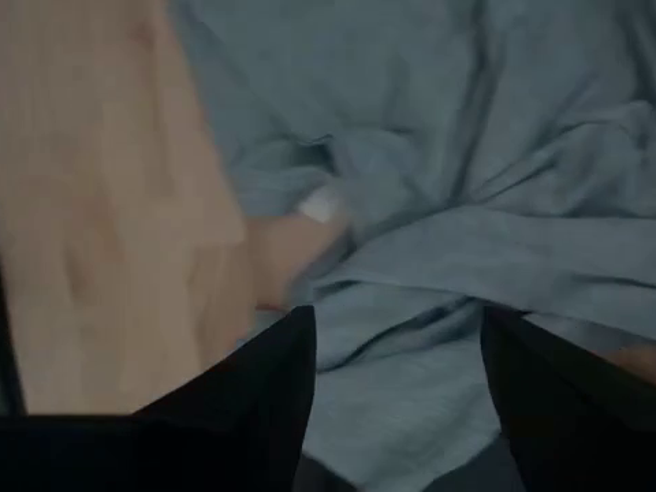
Tell me the distance from the camera to point (x=429, y=105). (in mm)
=> Approximately 248 mm.
Please tell me the depth of point (x=563, y=174) as seen from the camera. (in mm)
=> Approximately 230 mm.
Give me the range from the camera to the creased grey fabric @ (x=494, y=205). (in mm)
=> Approximately 238 mm.
Which of point (x=10, y=114) or point (x=612, y=60) is the shorter distance from the camera?
=> Point (x=612, y=60).
Please give distance of point (x=514, y=354) from the creased grey fabric @ (x=494, y=205). (in mm)
=> Approximately 170 mm.
